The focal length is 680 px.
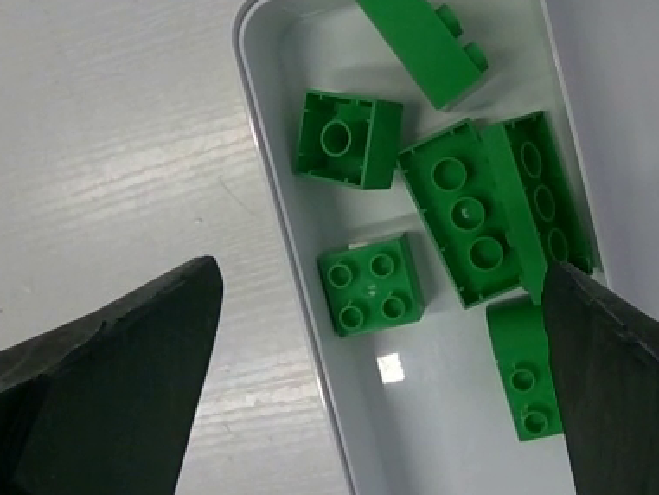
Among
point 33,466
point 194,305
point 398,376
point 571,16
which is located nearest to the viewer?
point 33,466

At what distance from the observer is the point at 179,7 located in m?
0.277

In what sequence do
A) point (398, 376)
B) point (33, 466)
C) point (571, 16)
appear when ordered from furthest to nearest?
point (398, 376) → point (571, 16) → point (33, 466)

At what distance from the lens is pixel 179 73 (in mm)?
281

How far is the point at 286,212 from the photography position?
0.239 metres

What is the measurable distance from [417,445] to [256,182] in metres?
0.124

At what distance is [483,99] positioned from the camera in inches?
9.80

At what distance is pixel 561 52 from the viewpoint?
0.237 m

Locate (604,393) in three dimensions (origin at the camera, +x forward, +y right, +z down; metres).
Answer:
(0.101, 0.042, 0.022)

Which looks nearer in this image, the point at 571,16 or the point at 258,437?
the point at 571,16

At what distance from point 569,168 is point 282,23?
0.395 feet

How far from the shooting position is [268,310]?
288mm

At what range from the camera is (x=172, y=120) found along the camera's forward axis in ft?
0.935

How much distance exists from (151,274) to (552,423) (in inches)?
6.80

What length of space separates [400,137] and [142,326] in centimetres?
16.4

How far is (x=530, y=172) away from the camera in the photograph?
0.749 ft

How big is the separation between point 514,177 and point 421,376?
9.4 cm

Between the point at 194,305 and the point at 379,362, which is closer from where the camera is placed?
the point at 194,305

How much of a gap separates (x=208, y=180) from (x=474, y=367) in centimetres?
13.1

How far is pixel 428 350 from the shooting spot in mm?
271

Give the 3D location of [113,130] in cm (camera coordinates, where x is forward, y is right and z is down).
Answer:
(29.3, -9.0, -4.9)

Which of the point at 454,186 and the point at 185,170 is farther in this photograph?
the point at 185,170

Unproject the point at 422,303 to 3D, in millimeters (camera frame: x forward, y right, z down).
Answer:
(258, 36, 21)
